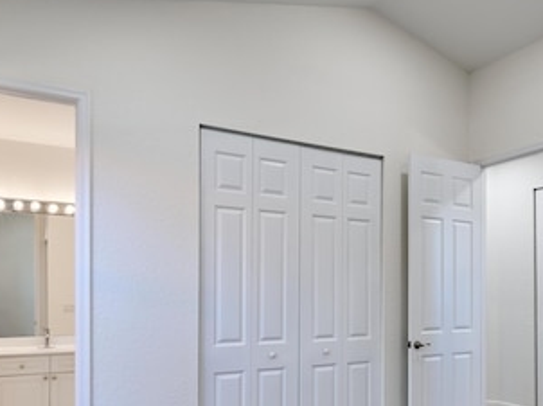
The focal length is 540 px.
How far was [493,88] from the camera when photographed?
14.3 feet

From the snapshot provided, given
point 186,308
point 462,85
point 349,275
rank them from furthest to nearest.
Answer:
point 462,85 → point 349,275 → point 186,308

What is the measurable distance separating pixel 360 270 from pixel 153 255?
149 centimetres

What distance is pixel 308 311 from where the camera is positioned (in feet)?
11.8

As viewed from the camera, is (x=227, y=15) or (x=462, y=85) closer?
(x=227, y=15)

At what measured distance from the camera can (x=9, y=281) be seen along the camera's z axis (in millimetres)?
4973

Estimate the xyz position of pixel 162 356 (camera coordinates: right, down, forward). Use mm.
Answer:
(-618, 891, 3059)

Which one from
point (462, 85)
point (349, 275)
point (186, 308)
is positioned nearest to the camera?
point (186, 308)

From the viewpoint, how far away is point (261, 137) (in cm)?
362

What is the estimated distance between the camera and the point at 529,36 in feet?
13.1

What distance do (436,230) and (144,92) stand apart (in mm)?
2245

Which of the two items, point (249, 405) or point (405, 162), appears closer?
point (249, 405)

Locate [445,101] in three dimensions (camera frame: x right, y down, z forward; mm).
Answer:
(1424, -802, 4465)

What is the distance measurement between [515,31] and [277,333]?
2.75 m

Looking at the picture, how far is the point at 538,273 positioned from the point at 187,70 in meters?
3.69

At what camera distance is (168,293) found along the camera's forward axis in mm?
3140

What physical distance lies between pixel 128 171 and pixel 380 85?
1996 mm

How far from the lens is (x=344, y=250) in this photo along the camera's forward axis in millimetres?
3789

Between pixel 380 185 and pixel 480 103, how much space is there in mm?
1230

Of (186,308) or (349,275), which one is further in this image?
(349,275)

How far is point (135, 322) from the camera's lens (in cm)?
303

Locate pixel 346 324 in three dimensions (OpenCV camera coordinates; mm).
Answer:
(534, 865, 3707)

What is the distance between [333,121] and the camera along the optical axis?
3.89m
